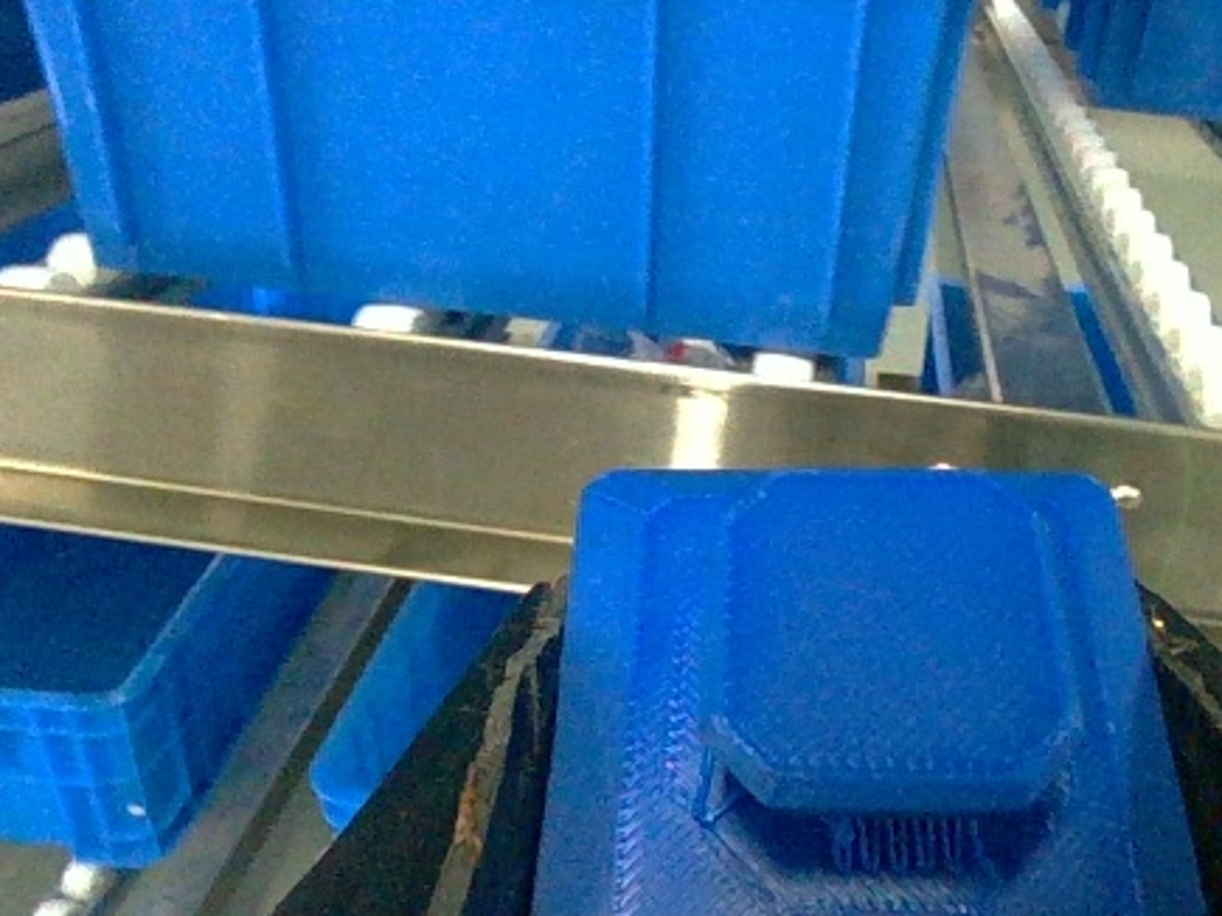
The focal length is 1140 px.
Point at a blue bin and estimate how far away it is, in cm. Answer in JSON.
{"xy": [703, 167], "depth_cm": 38.9}
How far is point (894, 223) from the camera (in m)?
0.397
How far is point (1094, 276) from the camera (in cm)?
58.0
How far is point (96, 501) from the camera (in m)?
0.399
